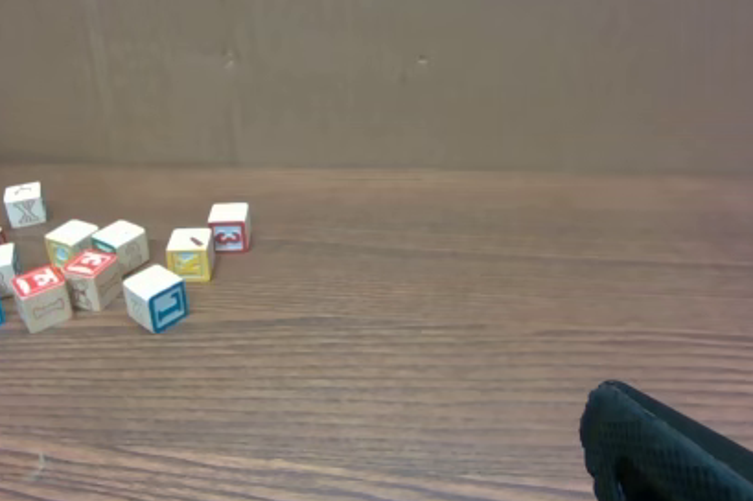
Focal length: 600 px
### To slide the lettered cube seen at column 39, row 286 horizontally in the image until it touches the yellow-faced cube seen at column 190, row 240, which way does the lettered cube seen at column 39, row 286 move, right or left?
right

### Once the picture is given a quarter turn to the right, is the yellow-faced cube seen at column 190, row 240 positioned higher or lower than the lettered cube seen at column 39, row 286?
lower

